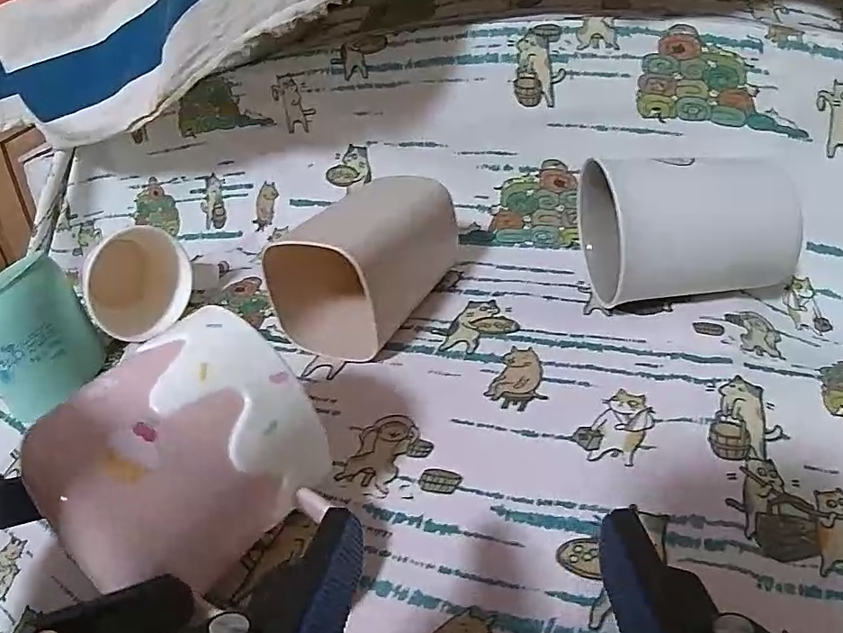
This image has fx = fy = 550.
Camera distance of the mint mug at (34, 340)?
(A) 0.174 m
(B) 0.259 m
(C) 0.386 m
B

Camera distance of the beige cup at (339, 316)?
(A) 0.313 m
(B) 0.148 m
A

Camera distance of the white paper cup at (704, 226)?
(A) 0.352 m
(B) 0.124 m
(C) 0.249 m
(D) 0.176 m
C

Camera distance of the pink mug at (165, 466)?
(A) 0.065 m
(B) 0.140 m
B

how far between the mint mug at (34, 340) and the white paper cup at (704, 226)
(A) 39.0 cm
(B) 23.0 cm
A

